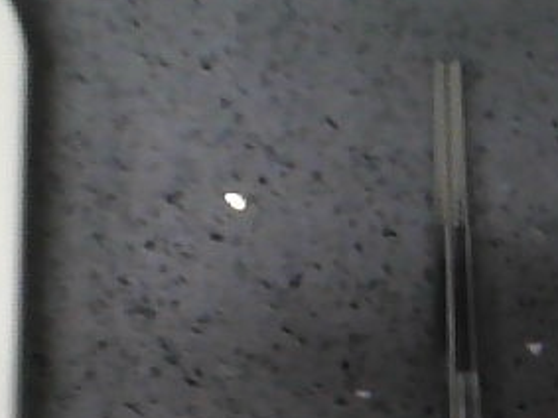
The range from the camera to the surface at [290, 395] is 22.4 cm.
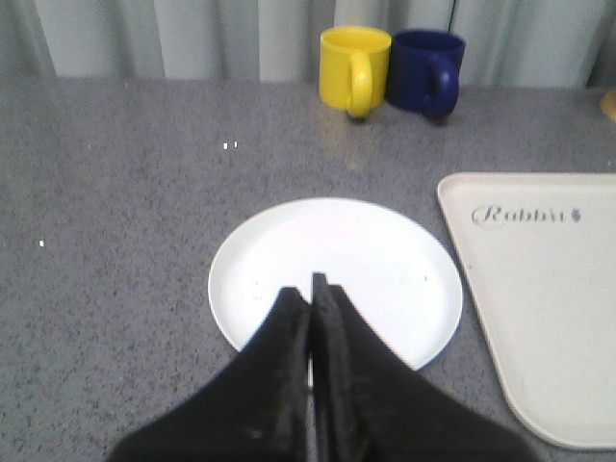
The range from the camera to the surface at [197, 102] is 61.5 cm.
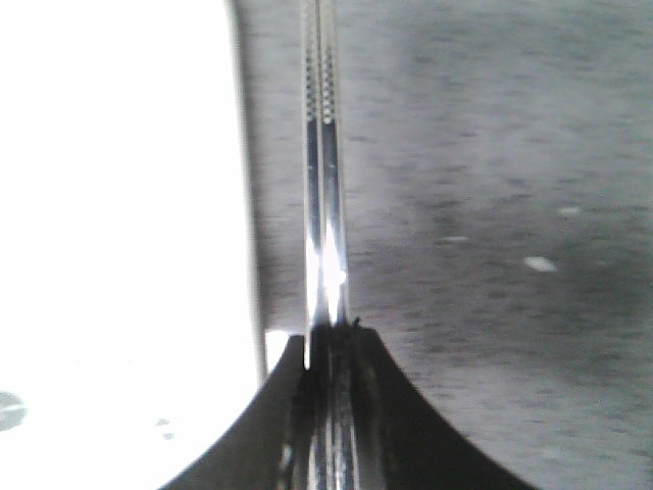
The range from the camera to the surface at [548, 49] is 18.0 cm.
